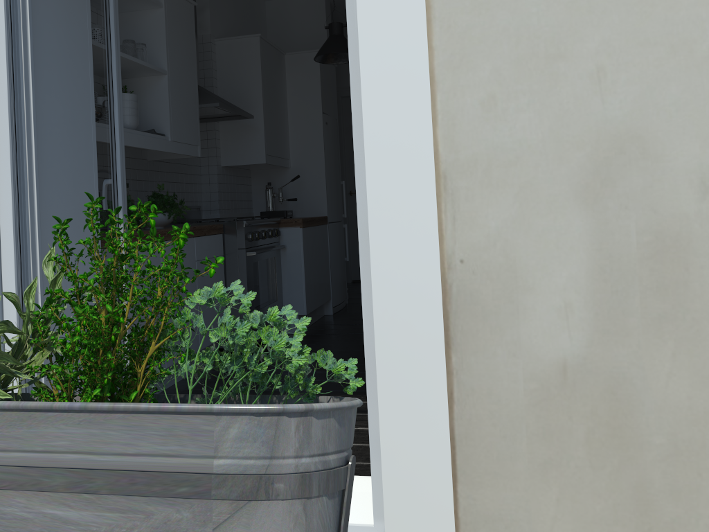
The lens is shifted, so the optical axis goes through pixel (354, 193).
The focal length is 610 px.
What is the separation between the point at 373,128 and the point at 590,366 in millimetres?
758

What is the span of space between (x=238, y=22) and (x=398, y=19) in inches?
167

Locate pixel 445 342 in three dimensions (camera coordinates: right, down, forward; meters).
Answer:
(0.21, 0.35, 1.43)

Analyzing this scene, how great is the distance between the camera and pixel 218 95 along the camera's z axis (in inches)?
195

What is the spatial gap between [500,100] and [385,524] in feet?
3.57

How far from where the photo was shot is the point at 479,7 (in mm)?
1420

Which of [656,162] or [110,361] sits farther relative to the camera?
[656,162]

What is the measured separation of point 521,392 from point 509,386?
0.03 m

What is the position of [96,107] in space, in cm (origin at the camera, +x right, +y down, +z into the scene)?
(-425, -142, 1005)

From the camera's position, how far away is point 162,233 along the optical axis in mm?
3261

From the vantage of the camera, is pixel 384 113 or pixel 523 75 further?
pixel 384 113

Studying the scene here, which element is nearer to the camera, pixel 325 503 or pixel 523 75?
pixel 325 503

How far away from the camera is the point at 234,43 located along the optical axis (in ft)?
16.2

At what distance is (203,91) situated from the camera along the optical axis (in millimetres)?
4212

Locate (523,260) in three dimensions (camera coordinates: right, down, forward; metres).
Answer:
(0.39, 0.15, 1.39)

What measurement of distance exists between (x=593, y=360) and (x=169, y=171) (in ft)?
11.9

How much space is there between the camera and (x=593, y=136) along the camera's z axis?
1.37 meters

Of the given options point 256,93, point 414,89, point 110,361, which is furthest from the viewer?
point 256,93

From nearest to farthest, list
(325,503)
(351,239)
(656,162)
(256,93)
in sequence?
1. (325,503)
2. (656,162)
3. (256,93)
4. (351,239)

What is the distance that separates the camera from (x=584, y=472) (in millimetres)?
1360

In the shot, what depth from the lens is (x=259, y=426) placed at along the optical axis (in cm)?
49

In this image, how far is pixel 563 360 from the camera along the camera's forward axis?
137 centimetres

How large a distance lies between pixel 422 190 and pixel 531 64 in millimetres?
395
